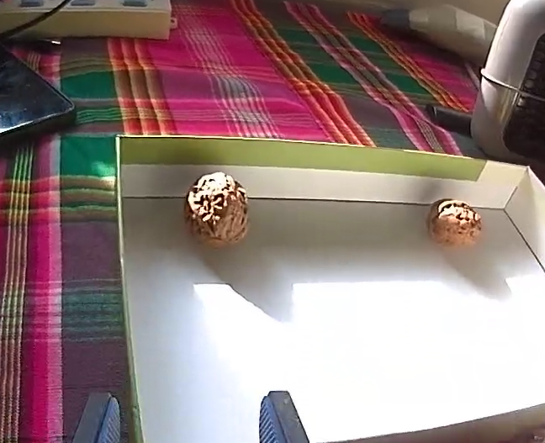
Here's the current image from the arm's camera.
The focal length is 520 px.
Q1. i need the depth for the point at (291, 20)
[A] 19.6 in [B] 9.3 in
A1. A

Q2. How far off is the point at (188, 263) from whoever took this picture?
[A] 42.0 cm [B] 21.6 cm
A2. B

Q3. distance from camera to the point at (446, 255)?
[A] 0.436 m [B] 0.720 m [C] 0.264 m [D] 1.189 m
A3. C

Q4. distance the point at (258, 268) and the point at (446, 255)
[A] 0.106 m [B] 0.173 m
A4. A

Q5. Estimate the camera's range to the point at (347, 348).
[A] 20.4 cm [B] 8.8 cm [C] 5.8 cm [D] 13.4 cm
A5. A

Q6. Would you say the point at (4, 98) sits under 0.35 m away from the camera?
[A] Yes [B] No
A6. A

